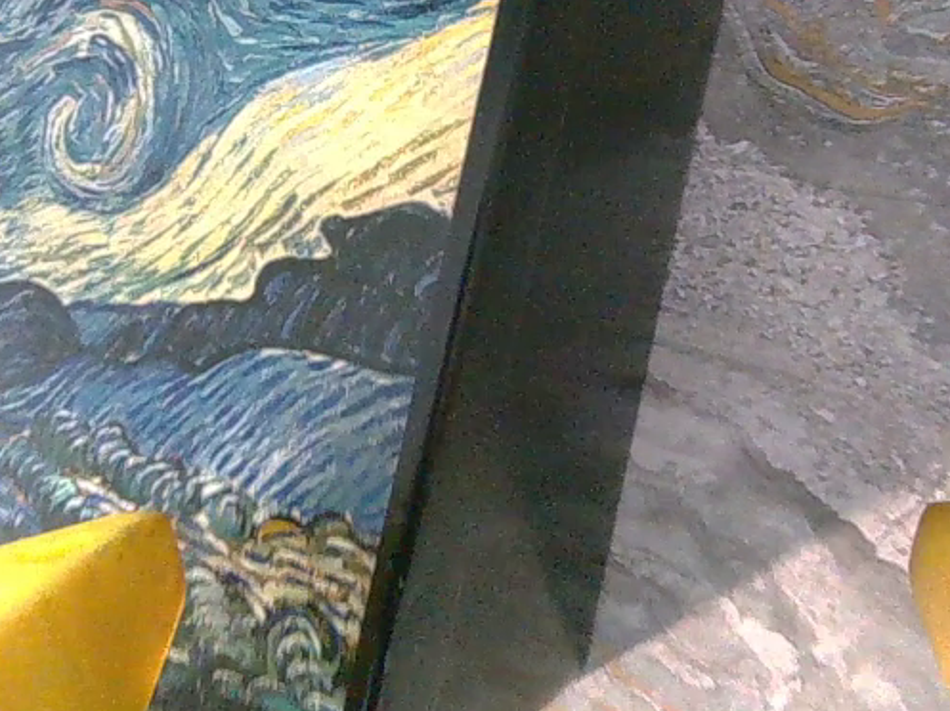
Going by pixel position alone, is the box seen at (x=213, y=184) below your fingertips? No.
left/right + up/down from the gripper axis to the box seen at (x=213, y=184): Left 4.7 cm and up 3.7 cm.
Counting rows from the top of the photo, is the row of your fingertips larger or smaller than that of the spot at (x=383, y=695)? Smaller.
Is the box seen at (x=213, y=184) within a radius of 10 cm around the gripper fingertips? Yes.
